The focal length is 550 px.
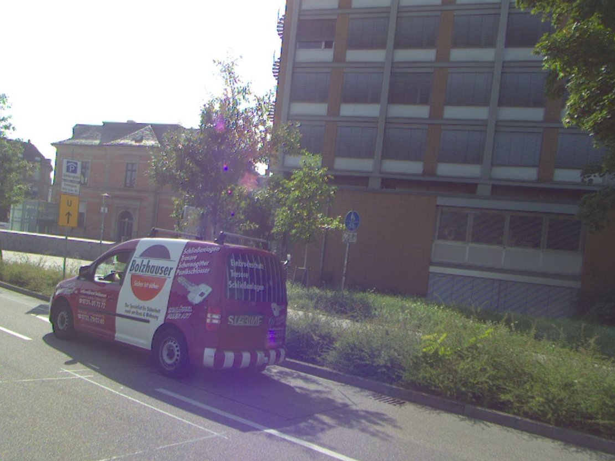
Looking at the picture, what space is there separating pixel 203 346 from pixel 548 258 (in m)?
21.0

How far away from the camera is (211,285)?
6.65m

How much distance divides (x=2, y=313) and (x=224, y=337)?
626 centimetres

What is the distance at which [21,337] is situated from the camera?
797cm

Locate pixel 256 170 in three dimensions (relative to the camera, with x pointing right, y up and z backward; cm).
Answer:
(-102, 114, -1093)

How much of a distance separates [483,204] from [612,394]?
18.6 meters

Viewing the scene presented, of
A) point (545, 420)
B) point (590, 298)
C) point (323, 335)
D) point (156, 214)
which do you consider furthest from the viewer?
point (156, 214)

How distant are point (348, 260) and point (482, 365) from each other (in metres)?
18.4

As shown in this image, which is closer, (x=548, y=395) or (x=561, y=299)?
(x=548, y=395)

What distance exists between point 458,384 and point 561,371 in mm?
1206

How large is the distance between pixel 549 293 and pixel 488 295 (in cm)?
229

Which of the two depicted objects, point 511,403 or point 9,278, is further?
point 9,278

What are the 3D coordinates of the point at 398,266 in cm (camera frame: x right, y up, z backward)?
(403, -161, -2544)

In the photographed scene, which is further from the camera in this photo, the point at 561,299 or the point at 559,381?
the point at 561,299

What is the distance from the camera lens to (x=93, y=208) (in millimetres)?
55815

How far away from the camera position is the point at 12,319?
9546 mm

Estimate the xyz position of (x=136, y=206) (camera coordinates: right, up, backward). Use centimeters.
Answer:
(-1729, 239, -5385)

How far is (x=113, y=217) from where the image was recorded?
2137 inches

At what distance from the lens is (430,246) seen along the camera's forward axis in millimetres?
25177

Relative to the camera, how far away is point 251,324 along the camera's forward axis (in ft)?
21.7

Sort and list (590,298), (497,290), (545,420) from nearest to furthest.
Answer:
(545,420) → (590,298) → (497,290)

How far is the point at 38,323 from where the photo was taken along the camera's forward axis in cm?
958

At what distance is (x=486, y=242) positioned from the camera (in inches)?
973
